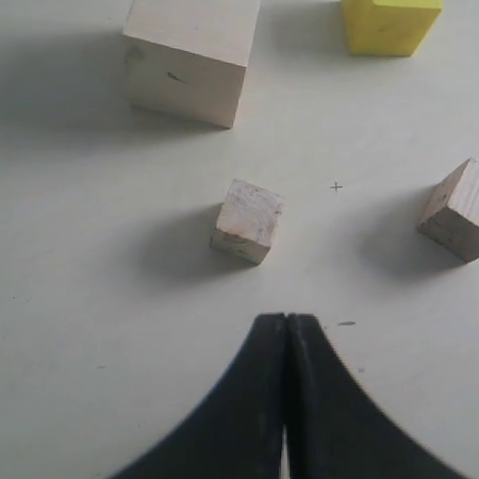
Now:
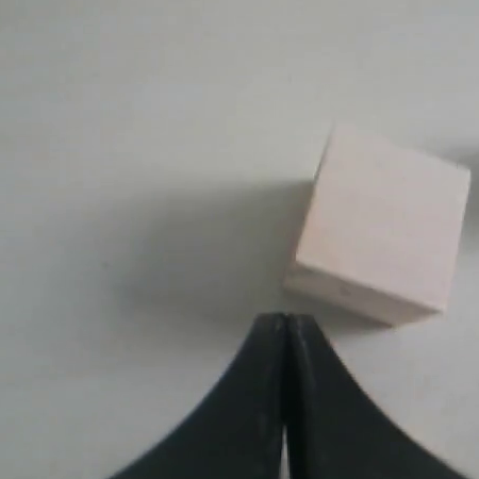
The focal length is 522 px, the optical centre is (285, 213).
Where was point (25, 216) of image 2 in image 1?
out of view
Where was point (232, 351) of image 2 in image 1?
[88, 152]
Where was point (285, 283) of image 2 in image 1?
[132, 96]
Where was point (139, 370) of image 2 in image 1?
[3, 168]
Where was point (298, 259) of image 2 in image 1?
[126, 32]
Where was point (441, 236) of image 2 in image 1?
[242, 18]
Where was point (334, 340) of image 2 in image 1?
[179, 141]
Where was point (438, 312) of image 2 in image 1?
[242, 70]
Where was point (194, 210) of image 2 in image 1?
[47, 46]
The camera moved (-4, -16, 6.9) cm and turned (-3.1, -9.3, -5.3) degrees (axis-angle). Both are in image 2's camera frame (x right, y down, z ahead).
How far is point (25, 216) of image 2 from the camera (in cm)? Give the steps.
Match in image 1: out of view, so can't triangulate
Depth by eye ≈ 33.6 cm
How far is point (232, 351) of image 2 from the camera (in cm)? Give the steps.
Match in image 1: (88, 152)
Lens distortion: small
With the camera's turn undone = (88, 152) rotated by (3.1, 9.3, 5.3) degrees = (186, 113)
Shift in y = 113 - 351 = -238 px
Pixels from centre = 113 - 213 = -100 px
Depth = (focal length × move down - pixels from centre × move ahead) / shift = (522 × (-16) - (-100) × 6.9) / (-238) = (-8352 - (-690)) / (-238) = -7662 / (-238) = 32.2 cm
